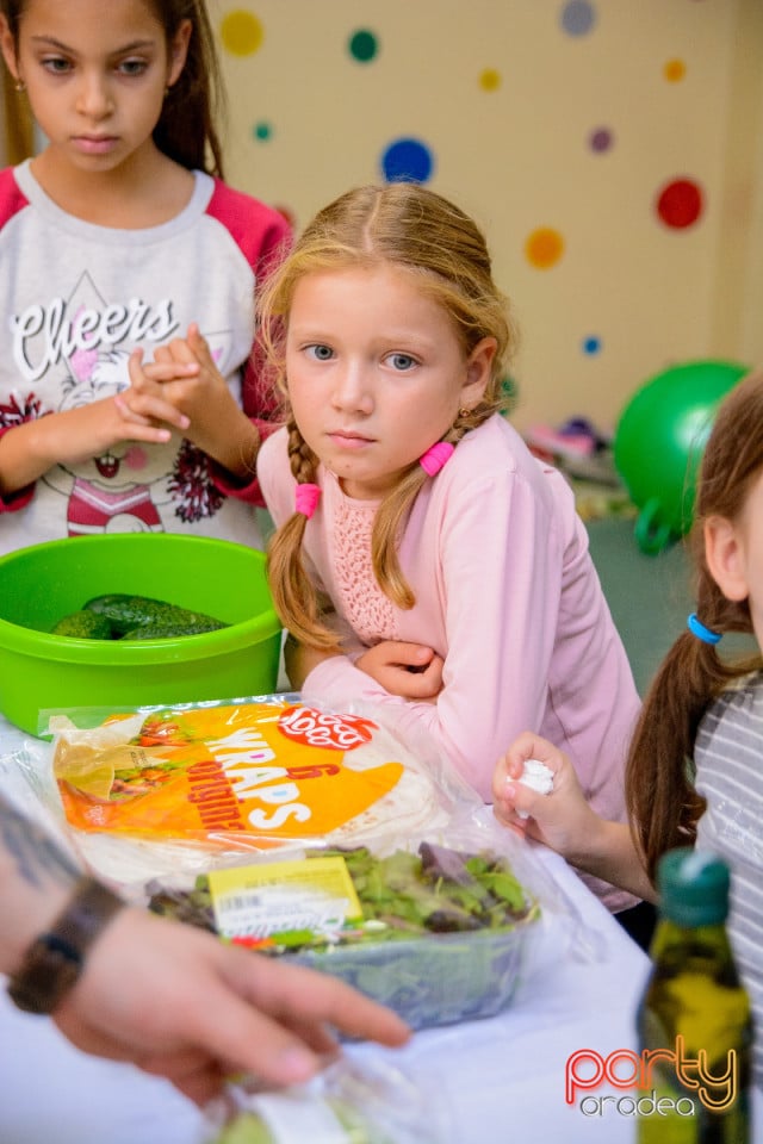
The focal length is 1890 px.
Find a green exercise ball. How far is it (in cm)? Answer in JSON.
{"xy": [670, 445], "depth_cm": 326.9}
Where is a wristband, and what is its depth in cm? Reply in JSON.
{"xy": [62, 949], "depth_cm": 88.9}
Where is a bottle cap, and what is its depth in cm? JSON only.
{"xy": [693, 887], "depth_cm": 80.6}
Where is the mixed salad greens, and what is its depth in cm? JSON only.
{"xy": [389, 899], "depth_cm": 101.9}
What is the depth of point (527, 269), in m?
3.872
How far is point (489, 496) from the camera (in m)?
1.382
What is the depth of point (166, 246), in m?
1.792
